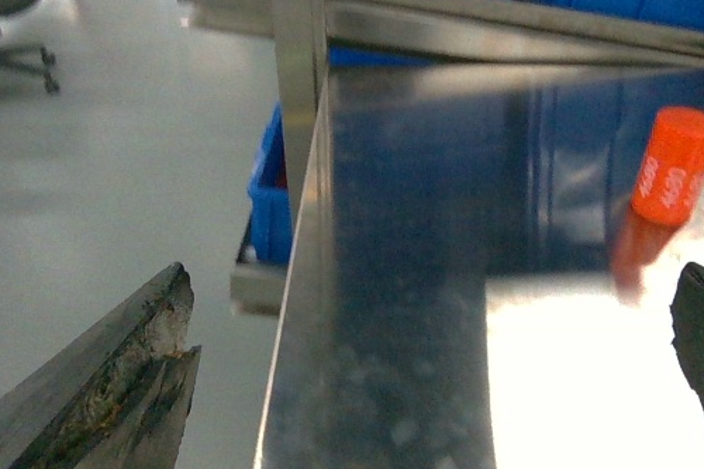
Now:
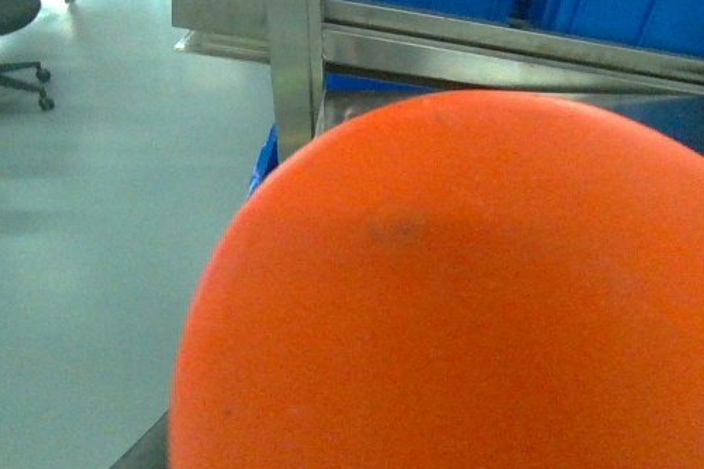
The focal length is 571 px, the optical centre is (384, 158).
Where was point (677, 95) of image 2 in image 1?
[678, 68]
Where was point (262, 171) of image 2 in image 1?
[266, 150]
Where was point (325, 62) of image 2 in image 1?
[329, 36]
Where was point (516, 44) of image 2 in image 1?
[517, 18]
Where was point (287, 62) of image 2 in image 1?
[291, 36]
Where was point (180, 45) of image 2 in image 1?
[185, 22]
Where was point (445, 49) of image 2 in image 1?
[448, 24]
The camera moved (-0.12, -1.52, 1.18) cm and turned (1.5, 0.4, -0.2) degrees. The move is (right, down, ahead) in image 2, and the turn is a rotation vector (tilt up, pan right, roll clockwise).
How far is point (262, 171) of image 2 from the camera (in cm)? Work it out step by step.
Same point in image 1: (266, 150)
Lens distortion: small
With the camera's turn undone = (266, 150) rotated by (-1.5, -0.4, 0.2) degrees = (262, 165)
Shift in y = 165 - 171 = -6 px, too small to triangulate
Estimated depth ~ 105.3 cm
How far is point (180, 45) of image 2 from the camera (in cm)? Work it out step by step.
Same point in image 1: (185, 22)
Lens distortion: small
With the camera's turn undone = (185, 22) rotated by (-1.5, -0.4, 0.2) degrees = (182, 37)
Shift in y = 37 - 45 = -8 px, too small to triangulate
Estimated depth ~ 75.6 cm
